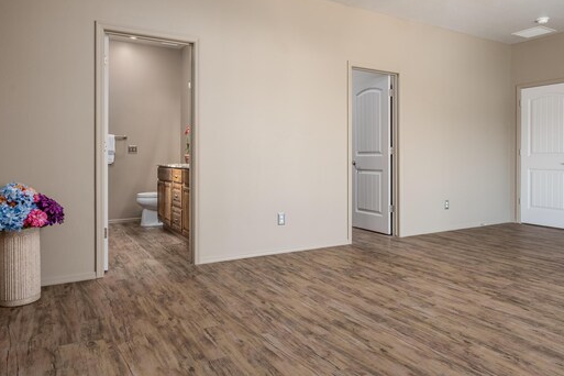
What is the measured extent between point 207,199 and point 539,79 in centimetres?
519

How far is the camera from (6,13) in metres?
2.96

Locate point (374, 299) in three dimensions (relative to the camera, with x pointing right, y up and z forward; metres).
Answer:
(0.65, -0.79, 2.86)

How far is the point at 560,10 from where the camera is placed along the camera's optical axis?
15.1 ft

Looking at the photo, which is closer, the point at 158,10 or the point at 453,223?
the point at 158,10

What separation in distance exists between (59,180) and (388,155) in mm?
3668

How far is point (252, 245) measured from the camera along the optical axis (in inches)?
161

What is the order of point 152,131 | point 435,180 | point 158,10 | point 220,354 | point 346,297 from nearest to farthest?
1. point 220,354
2. point 346,297
3. point 158,10
4. point 435,180
5. point 152,131

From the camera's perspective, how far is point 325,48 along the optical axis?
443cm

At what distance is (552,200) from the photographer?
19.0 feet

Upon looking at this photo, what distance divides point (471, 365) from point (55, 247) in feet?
9.74

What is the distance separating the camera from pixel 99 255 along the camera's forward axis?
3.35m

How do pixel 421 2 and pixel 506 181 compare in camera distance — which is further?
pixel 506 181

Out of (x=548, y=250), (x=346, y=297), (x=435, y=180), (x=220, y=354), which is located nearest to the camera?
(x=220, y=354)

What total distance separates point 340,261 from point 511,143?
4012 millimetres

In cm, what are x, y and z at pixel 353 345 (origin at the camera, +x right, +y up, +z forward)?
(38, -83, 216)

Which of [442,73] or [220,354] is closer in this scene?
[220,354]

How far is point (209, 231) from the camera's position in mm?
3848

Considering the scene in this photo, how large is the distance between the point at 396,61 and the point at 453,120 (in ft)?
4.23

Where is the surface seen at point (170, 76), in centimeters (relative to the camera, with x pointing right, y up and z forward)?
(-188, 189, 678)

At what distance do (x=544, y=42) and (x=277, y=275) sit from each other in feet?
17.4

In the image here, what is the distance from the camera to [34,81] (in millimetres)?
3063

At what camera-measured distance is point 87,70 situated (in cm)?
323
